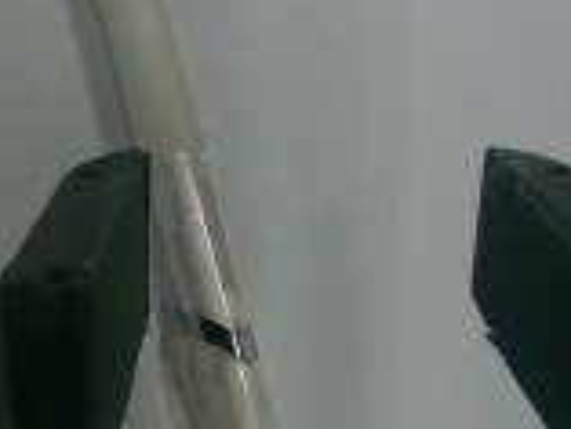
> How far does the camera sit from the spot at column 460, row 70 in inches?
7.2
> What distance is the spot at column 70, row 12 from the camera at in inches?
5.1
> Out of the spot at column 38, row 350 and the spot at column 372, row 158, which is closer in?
spot at column 38, row 350
